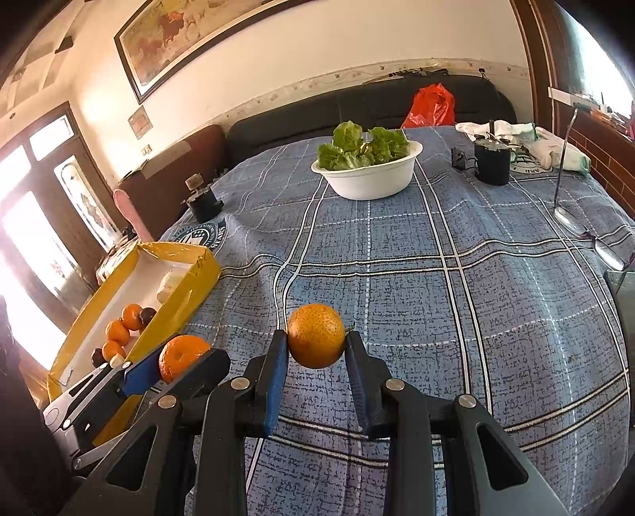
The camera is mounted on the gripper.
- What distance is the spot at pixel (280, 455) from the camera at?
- I'd say 12.9cm.
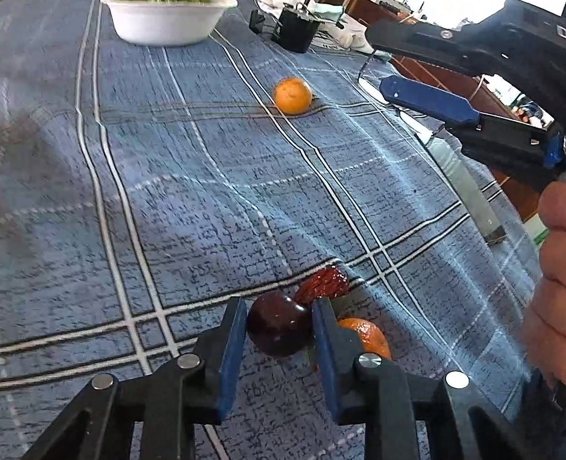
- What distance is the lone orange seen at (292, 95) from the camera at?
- I'd say 23.1cm.
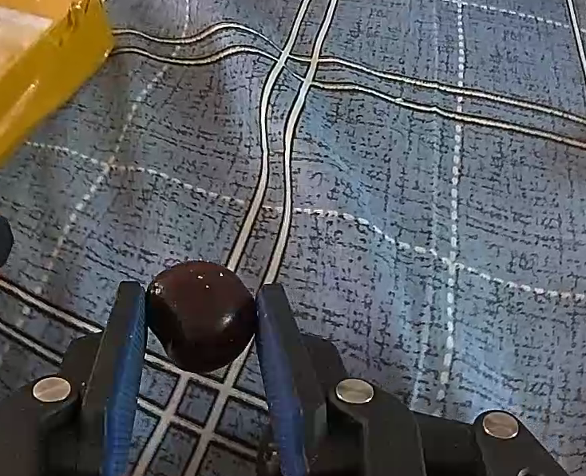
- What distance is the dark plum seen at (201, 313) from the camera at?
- I'd say 11.1cm.
